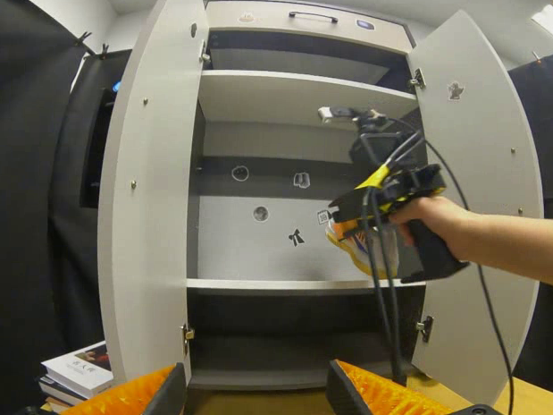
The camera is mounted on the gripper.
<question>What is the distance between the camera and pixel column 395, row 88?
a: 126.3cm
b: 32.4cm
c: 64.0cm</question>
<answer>c</answer>
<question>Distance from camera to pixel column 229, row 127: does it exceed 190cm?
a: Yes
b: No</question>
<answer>b</answer>
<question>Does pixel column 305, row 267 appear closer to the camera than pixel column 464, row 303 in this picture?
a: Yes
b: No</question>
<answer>b</answer>
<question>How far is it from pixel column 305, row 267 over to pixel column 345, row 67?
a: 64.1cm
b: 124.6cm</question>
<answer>a</answer>
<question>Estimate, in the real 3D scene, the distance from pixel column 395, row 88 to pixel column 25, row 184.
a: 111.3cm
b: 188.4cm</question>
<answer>a</answer>
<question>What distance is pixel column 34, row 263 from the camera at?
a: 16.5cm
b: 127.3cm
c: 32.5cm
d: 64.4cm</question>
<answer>d</answer>
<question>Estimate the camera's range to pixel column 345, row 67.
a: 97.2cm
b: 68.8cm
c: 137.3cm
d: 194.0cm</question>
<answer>b</answer>
